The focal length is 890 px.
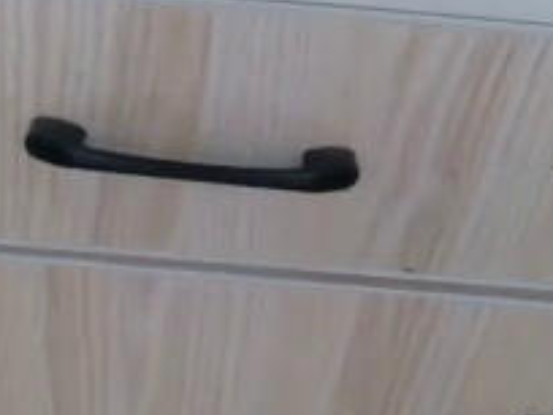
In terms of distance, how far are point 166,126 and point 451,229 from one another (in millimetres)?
124

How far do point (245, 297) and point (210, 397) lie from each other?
7.5cm

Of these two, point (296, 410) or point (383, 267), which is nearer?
point (383, 267)

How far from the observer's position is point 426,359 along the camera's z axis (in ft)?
1.385

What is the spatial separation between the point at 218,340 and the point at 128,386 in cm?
5.7

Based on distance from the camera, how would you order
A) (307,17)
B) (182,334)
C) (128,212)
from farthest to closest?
(182,334), (128,212), (307,17)

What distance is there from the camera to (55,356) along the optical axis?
0.423 m

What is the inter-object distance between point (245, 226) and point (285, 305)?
4.9 centimetres

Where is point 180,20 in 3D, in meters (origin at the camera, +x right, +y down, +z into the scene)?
(-0.034, -0.064, 0.307)

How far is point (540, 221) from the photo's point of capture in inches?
14.48

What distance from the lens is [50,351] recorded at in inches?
16.51

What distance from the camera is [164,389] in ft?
1.436

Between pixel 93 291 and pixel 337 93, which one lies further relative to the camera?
pixel 93 291

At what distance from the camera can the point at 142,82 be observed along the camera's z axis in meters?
0.323

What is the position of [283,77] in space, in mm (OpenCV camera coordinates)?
(2, -46, 322)

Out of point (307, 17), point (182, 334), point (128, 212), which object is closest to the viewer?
point (307, 17)

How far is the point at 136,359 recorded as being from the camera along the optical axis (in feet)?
1.390

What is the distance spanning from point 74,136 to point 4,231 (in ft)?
0.218

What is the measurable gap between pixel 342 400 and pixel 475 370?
0.066m

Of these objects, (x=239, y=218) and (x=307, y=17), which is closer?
(x=307, y=17)

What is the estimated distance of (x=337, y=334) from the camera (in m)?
0.412

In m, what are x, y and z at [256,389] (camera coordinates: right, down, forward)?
(-0.011, 0.090, 0.437)

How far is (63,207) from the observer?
0.361 meters
